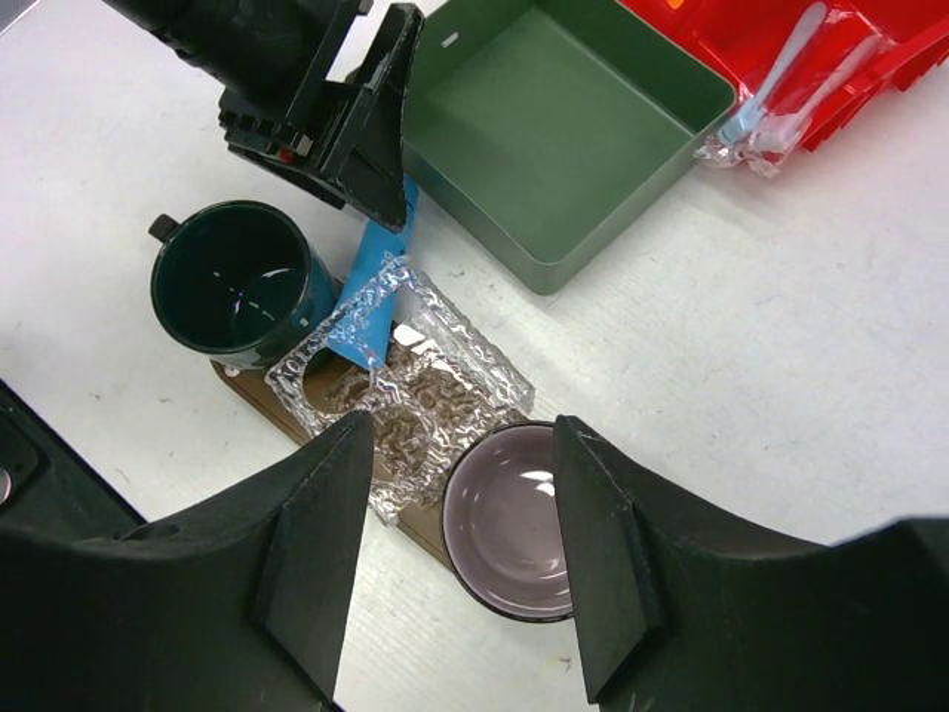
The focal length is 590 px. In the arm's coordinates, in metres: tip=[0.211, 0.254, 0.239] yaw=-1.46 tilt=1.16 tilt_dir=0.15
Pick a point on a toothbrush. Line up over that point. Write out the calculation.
Toothbrush: at (749, 114)
Spot straight below the gripper: (490, 477)
Gap right in the picture ≈ 0.169 m
Gap up in the picture ≈ 0.233 m
Picture right, in the arm's axes = (cos(yaw), sin(yaw)) = (cos(-1.46), sin(-1.46)) = (0.111, -0.994)
Picture up, in the arm's axes = (-sin(yaw), cos(yaw)) = (0.994, 0.111)
Move = gap right · picture right + gap up · picture up = 0.169 · (0.111, -0.994) + 0.233 · (0.994, 0.111) = (0.250, -0.142) m
Target = tip + move = (0.211, 0.254) + (0.250, -0.142) = (0.461, 0.112) m
Distance to move = √(0.250² + (-0.142)²) = 0.288 m
Lined up before moving (within 0.02 m)? 0.288 ≥ 0.02, so no
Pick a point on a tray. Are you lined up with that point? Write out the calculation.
Tray: at (555, 114)
Spot straight below the gripper: (490, 477)
Gap right in the picture ≈ 0.048 m
Gap up in the picture ≈ 0.283 m
Picture right, in the arm's axes = (cos(yaw), sin(yaw)) = (cos(-1.46), sin(-1.46)) = (0.111, -0.994)
Picture up, in the arm's axes = (-sin(yaw), cos(yaw)) = (0.994, 0.111)
Move = gap right · picture right + gap up · picture up = 0.048 · (0.111, -0.994) + 0.283 · (0.994, 0.111) = (0.287, -0.016) m
Target = tip + move = (0.211, 0.254) + (0.287, -0.016) = (0.498, 0.238) m
Distance to move = √(0.287² + (-0.016)²) = 0.287 m
Lined up (within 0.02 m)? 0.287 ≥ 0.02, so no
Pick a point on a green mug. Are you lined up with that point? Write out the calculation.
Green mug: at (242, 288)
Spot straight below the gripper: (490, 477)
Gap right in the picture ≈ -0.171 m
Gap up in the picture ≈ 0.131 m
Picture right, in the arm's axes = (cos(yaw), sin(yaw)) = (cos(-1.46), sin(-1.46)) = (0.111, -0.994)
Picture up, in the arm's axes = (-sin(yaw), cos(yaw)) = (0.994, 0.111)
Move = gap right · picture right + gap up · picture up = -0.171 · (0.111, -0.994) + 0.131 · (0.994, 0.111) = (0.111, 0.185) m
Target = tip + move = (0.211, 0.254) + (0.111, 0.185) = (0.322, 0.439) m
Distance to move = √(0.111² + 0.185²) = 0.216 m
Lined up (within 0.02 m)? 0.216 ≥ 0.02, so no
